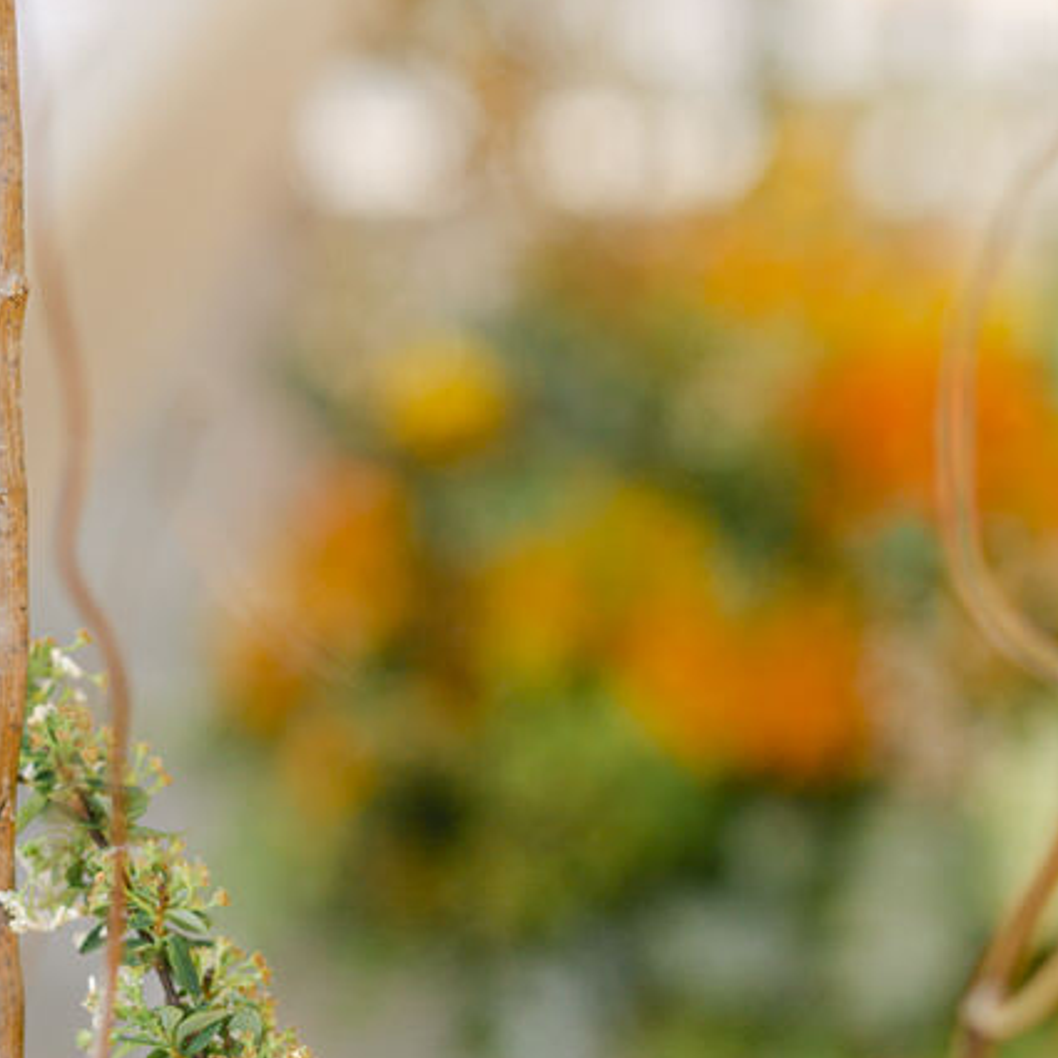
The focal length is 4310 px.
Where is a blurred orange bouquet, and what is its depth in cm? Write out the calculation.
Location: (685, 633)
Endpoints: (322, 914), (1046, 349)
Size in pixels = √((1046 - 322)² + (914 - 349)²) = 918 px
Actual size ≈ 40.7 cm
Depth = focal length × actual size / size in pixels = 4310 × 40.7 / 918 = 191.1 cm
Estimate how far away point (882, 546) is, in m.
1.860
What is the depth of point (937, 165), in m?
2.365
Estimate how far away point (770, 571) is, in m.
1.906
